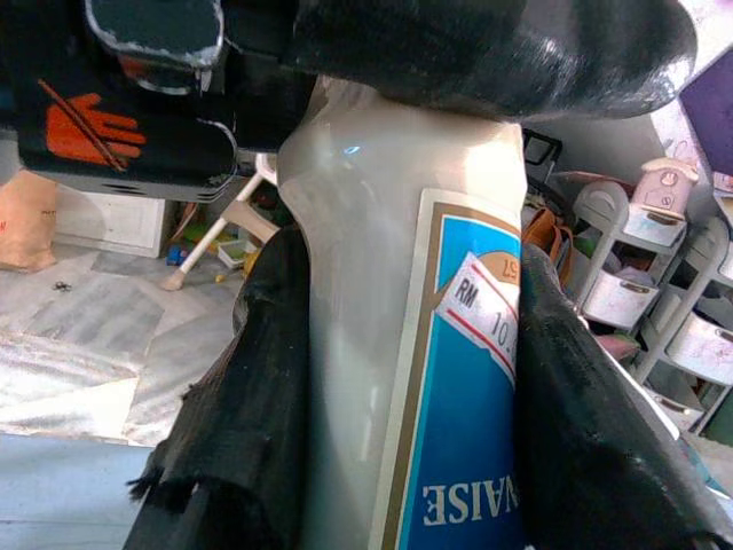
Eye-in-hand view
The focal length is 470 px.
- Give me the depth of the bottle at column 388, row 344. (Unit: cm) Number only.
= 6.4
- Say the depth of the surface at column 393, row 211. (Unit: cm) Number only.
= 6.7
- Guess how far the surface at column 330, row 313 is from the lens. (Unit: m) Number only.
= 0.069
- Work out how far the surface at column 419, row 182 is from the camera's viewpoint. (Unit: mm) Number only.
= 68
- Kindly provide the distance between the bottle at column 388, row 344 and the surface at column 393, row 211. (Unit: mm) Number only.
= 19
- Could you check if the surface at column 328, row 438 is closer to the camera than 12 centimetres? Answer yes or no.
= yes
